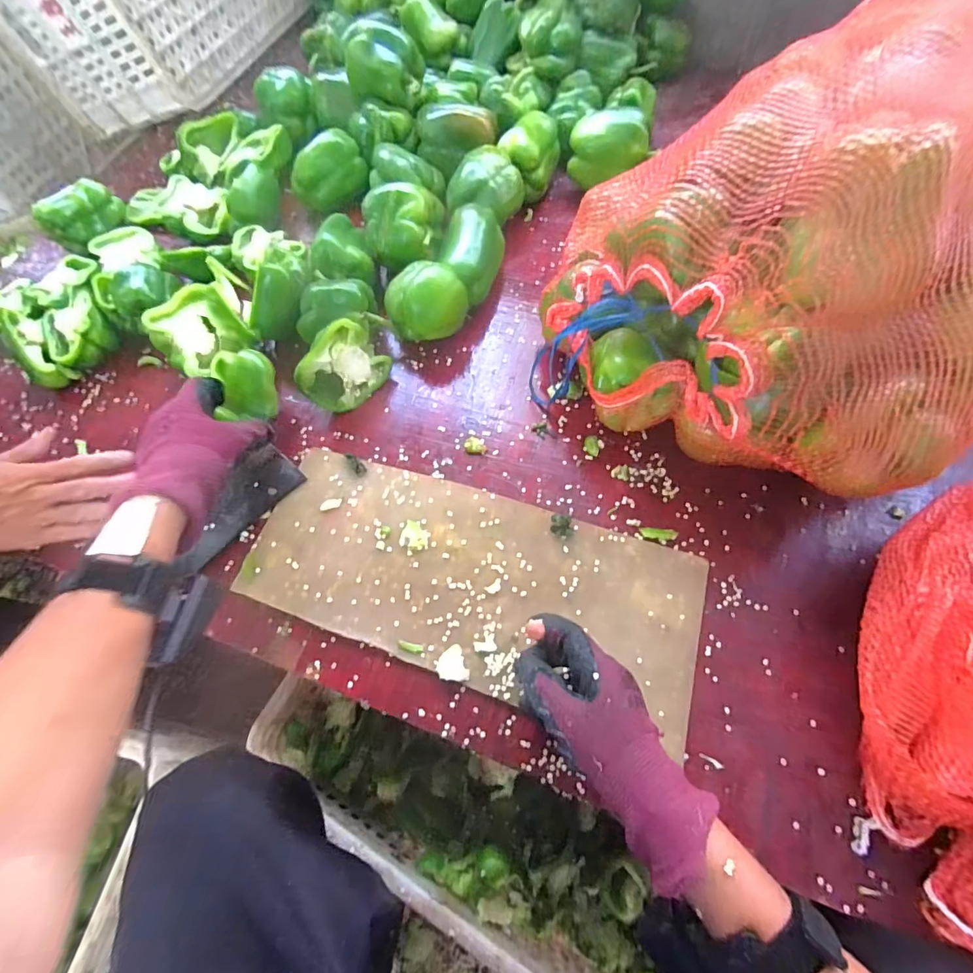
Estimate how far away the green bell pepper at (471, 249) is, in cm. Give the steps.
Endpoints: (498, 222), (469, 306)
Physical size: about 11.4 cm
Size in the image = sqrt((498 - 469)^2 + (306 - 222)^2) = 89 px
Focal length: about 480 px
Distance = focal length * physical size / size in the image = 480 * 11.4 / 89 = 61.5 cm
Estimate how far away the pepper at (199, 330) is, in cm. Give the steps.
Endpoints: (164, 358), (236, 310)
Physical size: about 10.0 cm
Size in the image = sqrt((236 - 164)^2 + (358 - 310)^2) = 87 px
Distance = focal length * physical size / size in the image = 480 * 10.0 / 87 = 55.2 cm
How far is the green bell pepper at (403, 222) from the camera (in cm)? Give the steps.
Endpoints: (393, 182), (393, 274)
Physical size: about 11.6 cm
Size in the image = 274 - 182 = 92 px
Distance = focal length * physical size / size in the image = 480 * 11.6 / 92 = 60.5 cm
